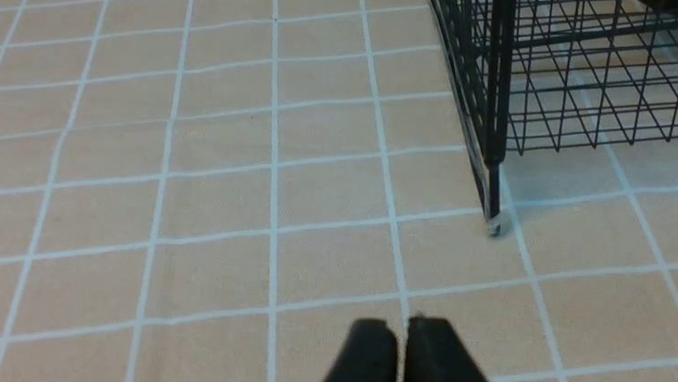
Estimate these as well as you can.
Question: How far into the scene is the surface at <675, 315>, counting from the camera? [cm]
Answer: 29.5 cm

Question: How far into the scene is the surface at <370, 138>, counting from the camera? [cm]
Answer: 38.0 cm

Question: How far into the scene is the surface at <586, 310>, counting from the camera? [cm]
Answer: 30.0 cm

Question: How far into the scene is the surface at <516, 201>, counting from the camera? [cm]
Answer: 34.3 cm

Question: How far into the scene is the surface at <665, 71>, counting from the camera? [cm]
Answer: 39.3 cm

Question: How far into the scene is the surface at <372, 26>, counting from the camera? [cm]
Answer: 44.6 cm

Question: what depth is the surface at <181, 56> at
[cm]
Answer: 44.1 cm

